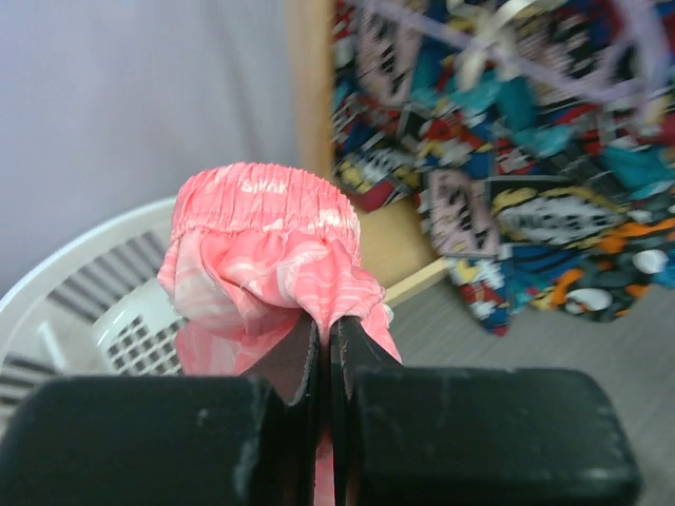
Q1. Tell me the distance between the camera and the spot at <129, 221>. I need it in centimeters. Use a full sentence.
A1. The depth of the spot at <129, 221> is 52.2 centimeters.

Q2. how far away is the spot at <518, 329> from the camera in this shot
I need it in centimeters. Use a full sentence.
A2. The distance between the lens and the spot at <518, 329> is 61.6 centimeters.

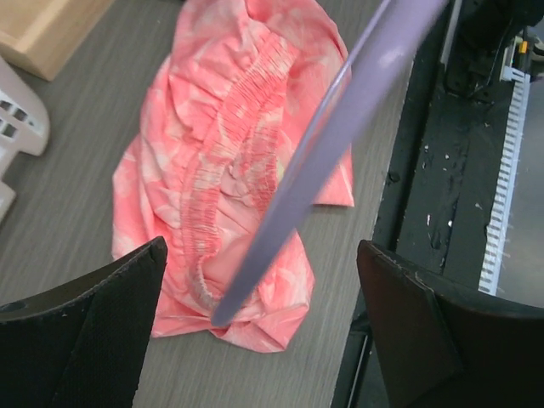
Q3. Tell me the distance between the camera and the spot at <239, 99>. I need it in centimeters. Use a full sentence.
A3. The depth of the spot at <239, 99> is 38.3 centimeters.

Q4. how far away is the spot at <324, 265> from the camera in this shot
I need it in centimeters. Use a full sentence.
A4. The distance between the lens and the spot at <324, 265> is 37.9 centimeters.

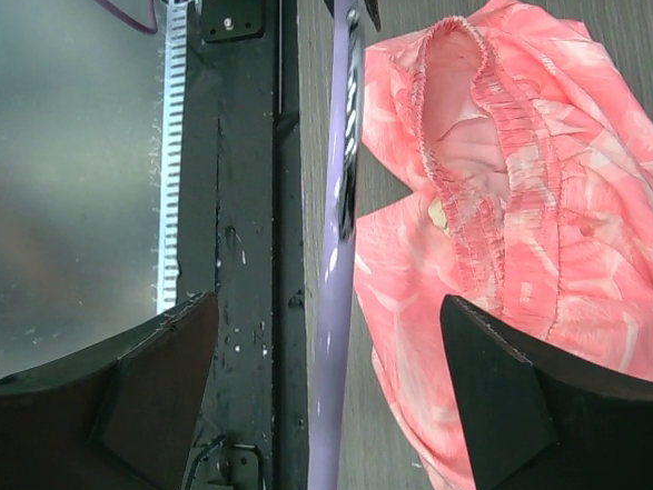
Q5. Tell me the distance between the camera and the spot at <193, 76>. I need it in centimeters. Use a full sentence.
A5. The depth of the spot at <193, 76> is 47.1 centimeters.

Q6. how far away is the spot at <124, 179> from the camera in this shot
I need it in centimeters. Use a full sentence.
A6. The distance between the lens and the spot at <124, 179> is 47.9 centimeters.

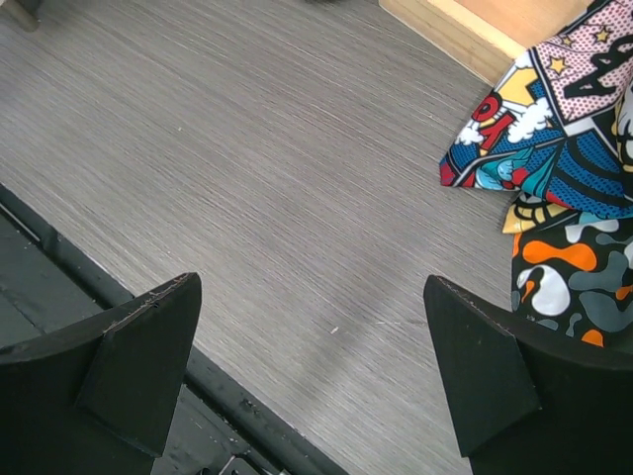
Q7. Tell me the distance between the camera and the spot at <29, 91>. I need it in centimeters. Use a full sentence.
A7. The depth of the spot at <29, 91> is 48.1 centimeters.

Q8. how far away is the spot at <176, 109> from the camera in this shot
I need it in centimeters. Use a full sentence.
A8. The distance between the lens and the spot at <176, 109> is 45.0 centimeters.

